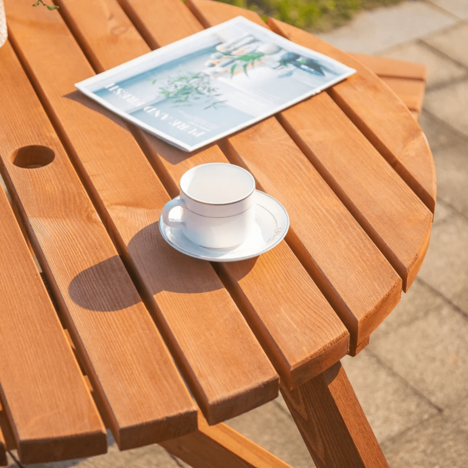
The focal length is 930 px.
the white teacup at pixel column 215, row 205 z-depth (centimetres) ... 91.8
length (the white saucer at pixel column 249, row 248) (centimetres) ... 12.2
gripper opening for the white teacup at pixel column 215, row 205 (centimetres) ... 9.1
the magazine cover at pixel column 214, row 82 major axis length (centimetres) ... 35.3
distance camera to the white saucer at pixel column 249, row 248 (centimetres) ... 96.2
